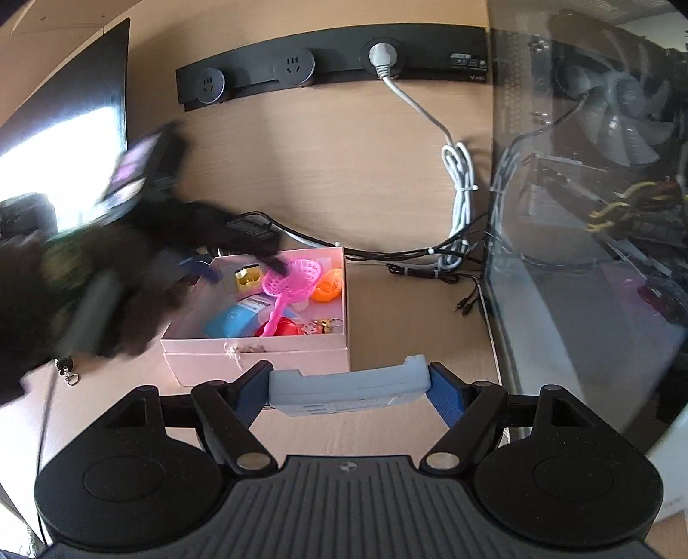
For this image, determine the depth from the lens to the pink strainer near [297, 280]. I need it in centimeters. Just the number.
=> 41.9
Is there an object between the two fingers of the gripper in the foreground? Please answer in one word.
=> Yes
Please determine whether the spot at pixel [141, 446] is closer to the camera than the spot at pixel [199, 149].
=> Yes.
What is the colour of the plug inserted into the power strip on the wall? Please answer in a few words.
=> It is white.
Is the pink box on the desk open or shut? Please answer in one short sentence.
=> The pink box is open.
